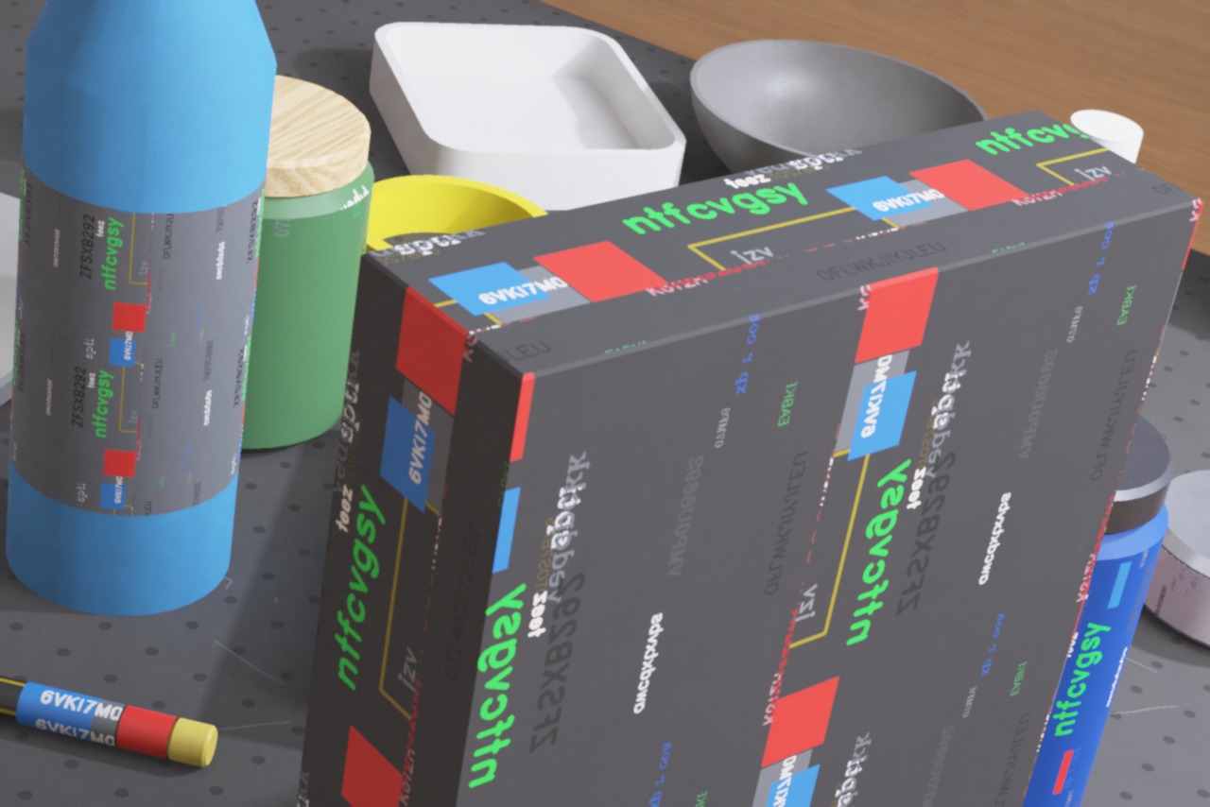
is the camera less than 200 cm away from the tray at [524, 111]
True or false?
true
is the camera less than 60 cm away from the bowl at [816, 101]
True or false?
false
is the camera less than 60 cm away from pixel [49, 169]
True or false?
false
is the camera less than 200 cm away from pixel [8, 170]
True or false?
true
is the camera less than 40 cm away from pixel [95, 36]
True or false?
false
is the camera less than 70 cm away from pixel [429, 153]
True or false?
false
how far is it the bowl at [816, 101] to the tray at [524, 111]
I need it in centimeters. Digits only.
14.7
